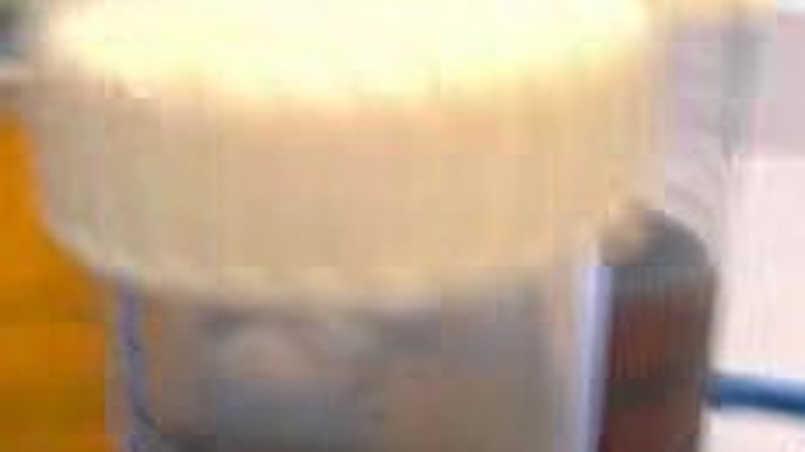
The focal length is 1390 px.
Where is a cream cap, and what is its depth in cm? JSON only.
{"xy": [344, 120], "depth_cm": 6.6}
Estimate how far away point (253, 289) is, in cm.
7.2
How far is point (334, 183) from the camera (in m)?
0.067
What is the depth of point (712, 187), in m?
0.129
